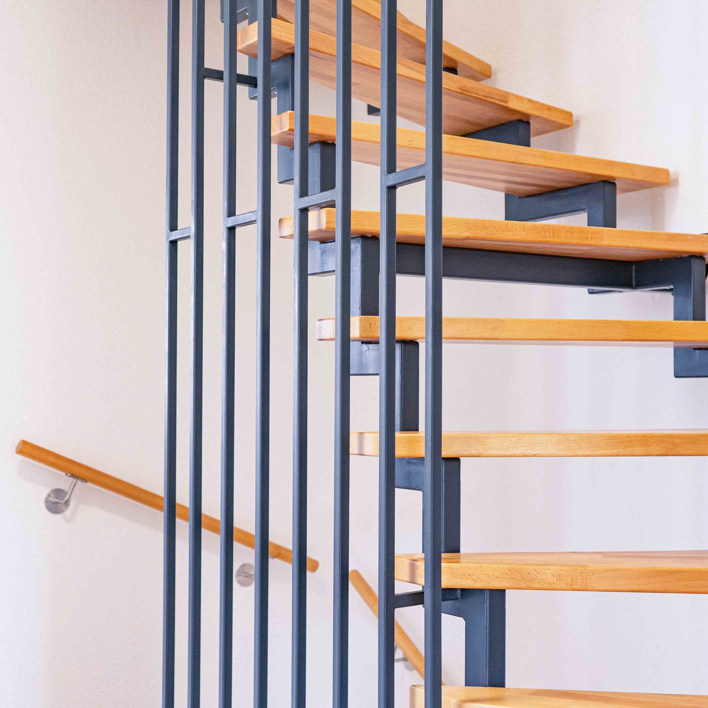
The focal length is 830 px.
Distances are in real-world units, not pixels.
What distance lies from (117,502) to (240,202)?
1090mm

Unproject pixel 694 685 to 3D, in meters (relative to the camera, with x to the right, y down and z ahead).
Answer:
(0.80, 0.78, 1.94)

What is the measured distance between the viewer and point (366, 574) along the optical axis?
294 centimetres

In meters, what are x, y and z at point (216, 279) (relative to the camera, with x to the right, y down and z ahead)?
(-0.46, -0.25, 2.75)

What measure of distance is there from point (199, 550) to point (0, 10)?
1739mm

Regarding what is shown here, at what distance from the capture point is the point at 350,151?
1.28 meters

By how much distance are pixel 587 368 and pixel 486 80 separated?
3.08ft

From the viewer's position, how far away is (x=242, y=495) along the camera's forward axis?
2801 mm

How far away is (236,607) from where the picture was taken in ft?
9.07

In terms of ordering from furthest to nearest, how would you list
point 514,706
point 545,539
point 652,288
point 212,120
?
point 212,120 → point 545,539 → point 652,288 → point 514,706

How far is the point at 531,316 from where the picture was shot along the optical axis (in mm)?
2369

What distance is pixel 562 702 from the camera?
1.23 metres

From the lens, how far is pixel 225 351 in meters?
1.54

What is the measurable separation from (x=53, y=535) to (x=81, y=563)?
0.41 ft

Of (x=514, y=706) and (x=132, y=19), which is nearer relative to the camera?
(x=514, y=706)

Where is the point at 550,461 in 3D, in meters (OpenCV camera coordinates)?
(0.55, 0.30, 2.30)

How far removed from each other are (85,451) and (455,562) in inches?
61.2

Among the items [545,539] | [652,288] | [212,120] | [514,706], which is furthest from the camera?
[212,120]

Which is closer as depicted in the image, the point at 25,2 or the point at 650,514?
the point at 650,514

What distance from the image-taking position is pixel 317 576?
115 inches

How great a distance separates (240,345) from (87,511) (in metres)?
0.72

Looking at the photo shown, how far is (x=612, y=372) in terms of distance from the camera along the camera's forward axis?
215cm

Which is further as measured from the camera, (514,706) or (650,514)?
(650,514)
